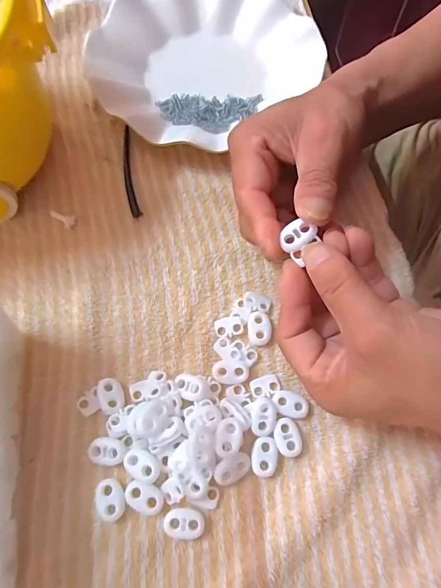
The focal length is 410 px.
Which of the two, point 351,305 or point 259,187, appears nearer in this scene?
point 351,305

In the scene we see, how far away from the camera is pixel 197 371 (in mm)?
260

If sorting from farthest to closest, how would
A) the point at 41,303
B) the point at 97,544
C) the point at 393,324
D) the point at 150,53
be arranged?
the point at 150,53 → the point at 41,303 → the point at 97,544 → the point at 393,324

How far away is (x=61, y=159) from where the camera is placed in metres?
0.322

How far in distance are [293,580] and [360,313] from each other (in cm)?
14.9

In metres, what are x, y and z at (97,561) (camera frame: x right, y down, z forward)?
(-0.067, 0.145, 0.218)

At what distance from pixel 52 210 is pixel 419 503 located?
11.98 inches

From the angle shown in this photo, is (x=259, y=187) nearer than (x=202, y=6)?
Yes

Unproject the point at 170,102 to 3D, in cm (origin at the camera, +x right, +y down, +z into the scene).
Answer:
(-4.0, -15.3, 33.2)

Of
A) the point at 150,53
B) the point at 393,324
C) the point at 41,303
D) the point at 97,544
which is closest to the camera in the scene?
the point at 393,324

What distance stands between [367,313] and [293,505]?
0.399ft

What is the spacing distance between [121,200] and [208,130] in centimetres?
8.5

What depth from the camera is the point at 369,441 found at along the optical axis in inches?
9.40

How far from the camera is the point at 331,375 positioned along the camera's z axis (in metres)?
0.210

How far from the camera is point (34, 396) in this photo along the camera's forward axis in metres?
0.252

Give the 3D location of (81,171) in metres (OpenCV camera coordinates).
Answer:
(-0.106, -0.093, 0.316)

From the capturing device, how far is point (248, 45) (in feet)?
1.182

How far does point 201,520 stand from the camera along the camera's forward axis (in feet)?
0.727

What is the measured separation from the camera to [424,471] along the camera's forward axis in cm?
23.4

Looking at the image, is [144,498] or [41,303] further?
[41,303]

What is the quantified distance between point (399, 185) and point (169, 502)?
339 millimetres

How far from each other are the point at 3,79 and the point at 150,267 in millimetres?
134

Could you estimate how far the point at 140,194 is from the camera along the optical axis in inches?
12.07
